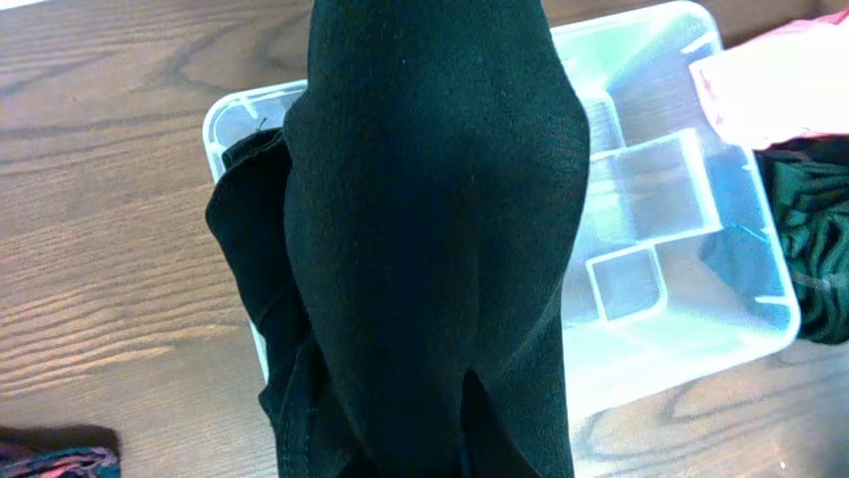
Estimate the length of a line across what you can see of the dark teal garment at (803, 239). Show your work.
Actual size ~ 20.5 cm
Endpoints: (803, 142), (803, 337)
Apparent size = 337 - 142 = 195 px
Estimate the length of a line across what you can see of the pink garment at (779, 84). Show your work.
Actual size ~ 11.4 cm
Endpoints: (768, 34), (791, 139)
Apparent size = sqrt((791 - 768)**2 + (139 - 34)**2) = 107 px
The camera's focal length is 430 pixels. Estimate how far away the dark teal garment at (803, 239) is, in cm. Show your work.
Distance = focal length * actual size / apparent size = 430 * 20.5 / 195 = 45.2 cm
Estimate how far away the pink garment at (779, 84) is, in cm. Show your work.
Distance = focal length * actual size / apparent size = 430 * 11.4 / 107 = 45.8 cm
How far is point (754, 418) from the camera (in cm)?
45.9
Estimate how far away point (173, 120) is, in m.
0.416
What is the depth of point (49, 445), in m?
0.385
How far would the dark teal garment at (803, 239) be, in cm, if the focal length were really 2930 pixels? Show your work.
Distance = focal length * actual size / apparent size = 2930 * 20.5 / 195 = 308.0 cm
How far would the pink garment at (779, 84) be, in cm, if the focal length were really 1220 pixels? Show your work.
Distance = focal length * actual size / apparent size = 1220 * 11.4 / 107 = 130.0 cm
